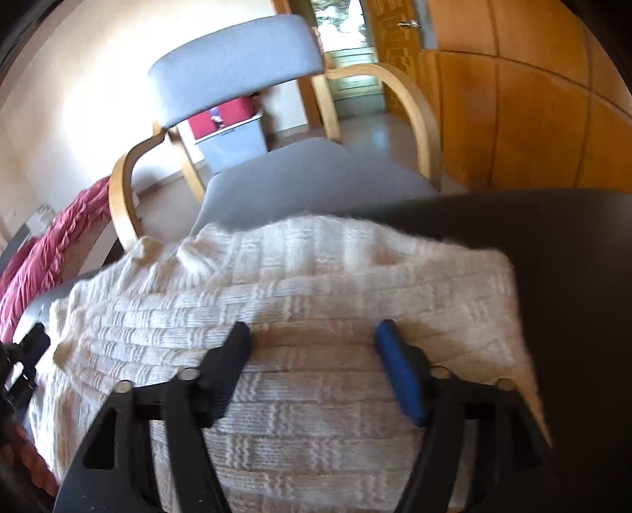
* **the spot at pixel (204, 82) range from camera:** 16.8 in
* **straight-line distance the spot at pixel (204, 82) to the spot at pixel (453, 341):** 26.4 in
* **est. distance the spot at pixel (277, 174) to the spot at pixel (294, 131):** 69.7 in
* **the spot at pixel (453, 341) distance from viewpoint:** 3.7 in
